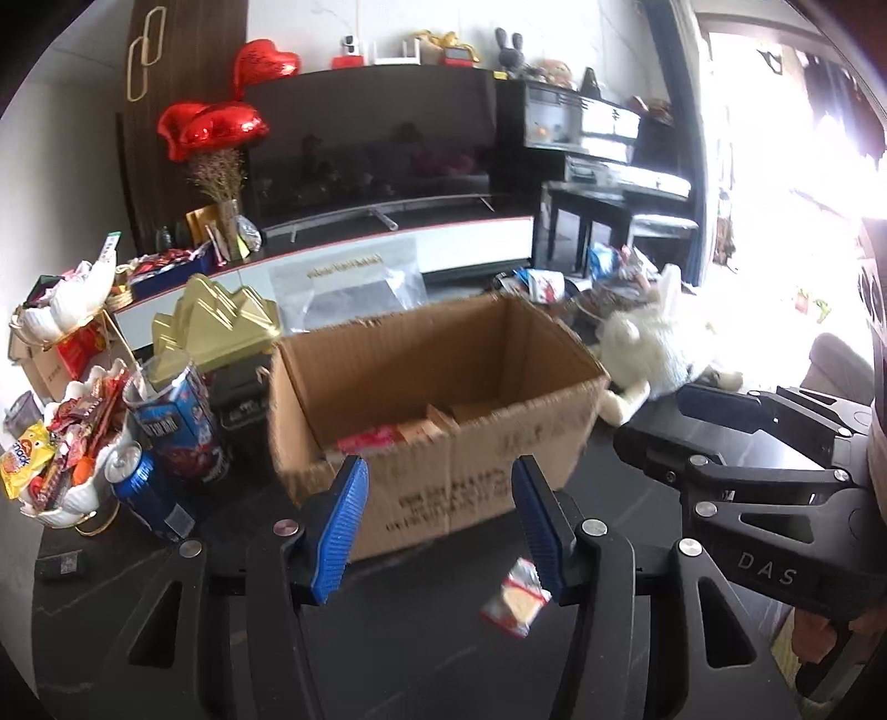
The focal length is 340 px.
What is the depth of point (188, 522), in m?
0.26
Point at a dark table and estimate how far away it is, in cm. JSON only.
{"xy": [422, 654], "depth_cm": 20.1}
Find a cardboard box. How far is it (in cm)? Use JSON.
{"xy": [438, 388], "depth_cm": 37.1}
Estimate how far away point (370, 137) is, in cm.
123.3
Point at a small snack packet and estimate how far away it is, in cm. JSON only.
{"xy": [516, 598], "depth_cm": 22.9}
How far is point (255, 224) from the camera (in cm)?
125.4
